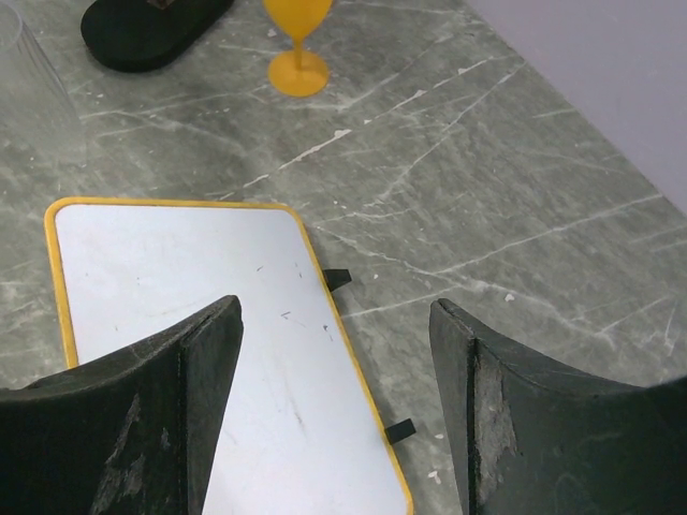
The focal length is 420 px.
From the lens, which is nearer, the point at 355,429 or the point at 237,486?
the point at 237,486

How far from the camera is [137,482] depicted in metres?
0.074

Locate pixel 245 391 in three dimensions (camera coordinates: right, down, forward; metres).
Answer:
(-0.076, 0.097, 0.299)

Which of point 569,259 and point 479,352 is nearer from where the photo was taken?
point 479,352

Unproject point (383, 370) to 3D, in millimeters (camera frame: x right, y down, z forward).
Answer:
(30, 109, 397)

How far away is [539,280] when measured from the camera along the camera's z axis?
0.448 meters

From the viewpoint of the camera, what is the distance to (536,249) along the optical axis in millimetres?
461

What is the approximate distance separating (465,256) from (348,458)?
23.6 cm

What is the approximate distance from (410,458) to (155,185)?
37.2 centimetres

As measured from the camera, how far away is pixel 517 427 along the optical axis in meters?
0.076

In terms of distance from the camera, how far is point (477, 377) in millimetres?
98

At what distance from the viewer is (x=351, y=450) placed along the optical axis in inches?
12.83

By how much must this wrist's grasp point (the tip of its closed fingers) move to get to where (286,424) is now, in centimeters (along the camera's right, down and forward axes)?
(-4.4, 10.6, 15.5)

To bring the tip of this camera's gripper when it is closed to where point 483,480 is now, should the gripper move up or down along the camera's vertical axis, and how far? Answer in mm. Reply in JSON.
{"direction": "down", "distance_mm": 34}

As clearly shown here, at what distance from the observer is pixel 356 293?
0.423 metres

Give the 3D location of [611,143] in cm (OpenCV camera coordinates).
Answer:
(32.9, -14.1, 52.9)

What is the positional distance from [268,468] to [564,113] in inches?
20.89

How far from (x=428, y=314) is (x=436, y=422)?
0.329 feet

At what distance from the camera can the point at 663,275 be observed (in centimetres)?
46.5

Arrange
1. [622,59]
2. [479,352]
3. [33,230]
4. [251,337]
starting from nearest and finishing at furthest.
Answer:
[479,352]
[251,337]
[33,230]
[622,59]

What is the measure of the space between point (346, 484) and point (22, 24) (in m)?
0.371

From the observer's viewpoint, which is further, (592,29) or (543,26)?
(543,26)

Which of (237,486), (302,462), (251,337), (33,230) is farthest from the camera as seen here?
(33,230)

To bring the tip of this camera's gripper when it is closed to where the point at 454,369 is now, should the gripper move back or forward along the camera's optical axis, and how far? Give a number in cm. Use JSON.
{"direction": "back", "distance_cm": 3.4}

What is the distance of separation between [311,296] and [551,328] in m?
0.248

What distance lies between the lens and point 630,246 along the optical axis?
47.5 centimetres

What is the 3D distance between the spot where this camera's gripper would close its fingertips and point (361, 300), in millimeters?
273
